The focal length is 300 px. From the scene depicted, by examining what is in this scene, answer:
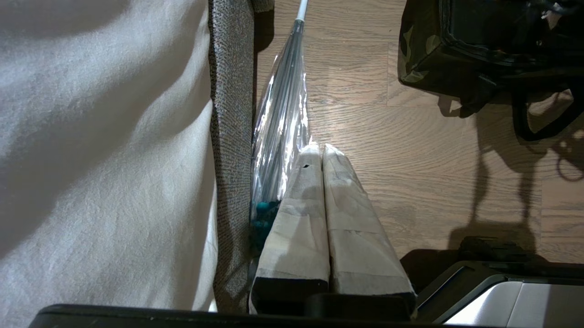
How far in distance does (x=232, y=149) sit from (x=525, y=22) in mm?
476

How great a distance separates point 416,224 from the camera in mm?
598

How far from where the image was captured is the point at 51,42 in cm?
10.4

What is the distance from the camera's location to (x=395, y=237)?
601 mm

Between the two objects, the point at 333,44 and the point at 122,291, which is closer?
the point at 122,291

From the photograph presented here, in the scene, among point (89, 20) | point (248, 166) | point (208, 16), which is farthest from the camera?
point (248, 166)

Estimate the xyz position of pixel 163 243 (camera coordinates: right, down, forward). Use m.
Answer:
(-0.070, 0.041, 0.161)

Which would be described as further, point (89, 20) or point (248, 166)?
point (248, 166)

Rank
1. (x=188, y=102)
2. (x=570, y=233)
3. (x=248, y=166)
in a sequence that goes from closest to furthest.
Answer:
(x=188, y=102), (x=248, y=166), (x=570, y=233)

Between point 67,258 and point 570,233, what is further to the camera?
point 570,233

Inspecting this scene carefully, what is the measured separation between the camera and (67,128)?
0.356 feet

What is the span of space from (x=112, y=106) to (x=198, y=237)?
0.381 ft

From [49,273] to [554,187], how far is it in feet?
2.57

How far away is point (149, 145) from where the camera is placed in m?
0.17

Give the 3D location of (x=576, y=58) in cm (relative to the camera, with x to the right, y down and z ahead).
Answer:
(42.2, -16.3, 43.5)

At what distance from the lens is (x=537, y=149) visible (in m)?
0.59

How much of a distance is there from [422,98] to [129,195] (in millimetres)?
588

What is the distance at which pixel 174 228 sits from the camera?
0.564 ft

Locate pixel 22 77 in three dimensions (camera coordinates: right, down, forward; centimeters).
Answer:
(-8.5, -2.9, 9.3)

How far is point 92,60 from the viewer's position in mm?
120

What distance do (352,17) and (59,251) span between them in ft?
2.07

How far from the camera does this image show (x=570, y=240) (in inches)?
23.17

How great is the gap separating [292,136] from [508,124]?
1.437 ft
